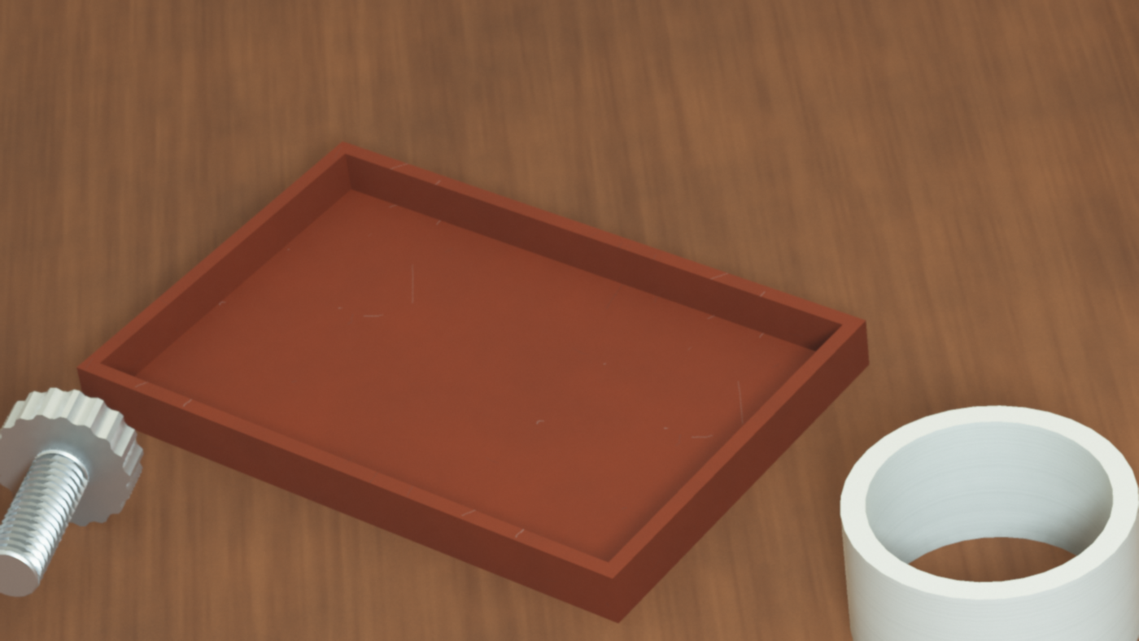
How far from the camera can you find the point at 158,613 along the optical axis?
1350 mm

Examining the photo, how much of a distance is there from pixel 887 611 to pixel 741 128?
311 millimetres

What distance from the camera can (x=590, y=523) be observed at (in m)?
1.359

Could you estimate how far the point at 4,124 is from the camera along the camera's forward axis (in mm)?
1583

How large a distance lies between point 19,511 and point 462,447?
5.95 inches

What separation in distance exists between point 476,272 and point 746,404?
0.416 feet

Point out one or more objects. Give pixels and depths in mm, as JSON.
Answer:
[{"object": "bolt", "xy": [59, 477], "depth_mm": 1360}]

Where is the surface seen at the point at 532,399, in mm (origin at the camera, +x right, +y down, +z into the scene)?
(-13, 27, 1413)

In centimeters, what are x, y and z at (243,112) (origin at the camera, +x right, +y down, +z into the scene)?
(-12.3, -7.8, 157.2)

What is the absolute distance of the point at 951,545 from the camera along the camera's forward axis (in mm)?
1336

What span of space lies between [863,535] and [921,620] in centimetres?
3.3

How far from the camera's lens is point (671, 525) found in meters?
1.333

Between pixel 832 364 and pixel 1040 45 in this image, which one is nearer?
pixel 832 364

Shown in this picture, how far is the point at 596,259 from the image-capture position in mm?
1459

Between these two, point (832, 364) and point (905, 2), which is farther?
point (905, 2)

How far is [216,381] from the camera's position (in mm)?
1438

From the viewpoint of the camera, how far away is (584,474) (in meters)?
1.378
